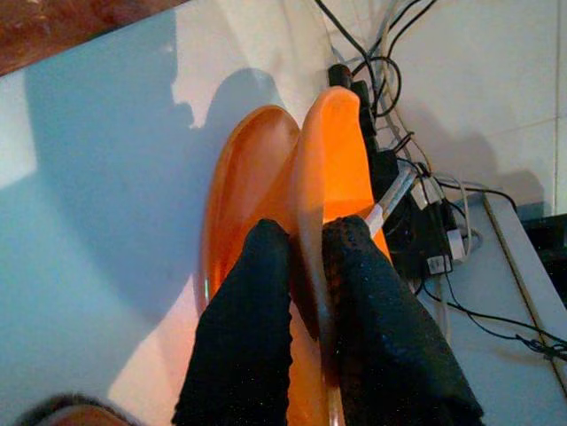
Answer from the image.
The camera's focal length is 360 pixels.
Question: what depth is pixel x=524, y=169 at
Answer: It's about 69.9 cm away.

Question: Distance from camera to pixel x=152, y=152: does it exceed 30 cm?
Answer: No

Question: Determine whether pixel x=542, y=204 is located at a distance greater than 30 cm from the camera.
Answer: Yes

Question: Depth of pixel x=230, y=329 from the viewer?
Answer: Maybe 6.1 cm.

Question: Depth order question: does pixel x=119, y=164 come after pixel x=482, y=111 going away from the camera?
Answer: No

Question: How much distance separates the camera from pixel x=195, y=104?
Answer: Around 19.8 cm.

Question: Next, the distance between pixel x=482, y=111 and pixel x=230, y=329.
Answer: It's about 71.7 cm.

